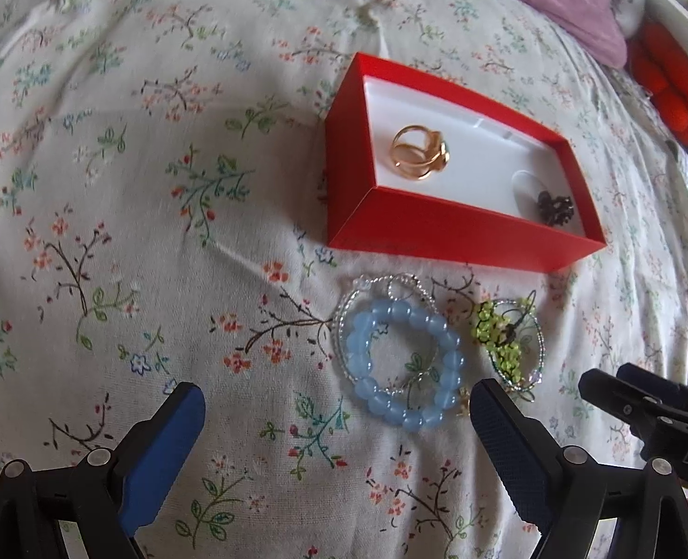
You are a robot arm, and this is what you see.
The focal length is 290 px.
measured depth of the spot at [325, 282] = 6.7 in
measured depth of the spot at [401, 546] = 5.5 in
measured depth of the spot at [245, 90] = 7.3 in
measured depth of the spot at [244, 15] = 8.0 in
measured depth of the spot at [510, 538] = 6.1 in
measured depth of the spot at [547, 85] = 12.7 in
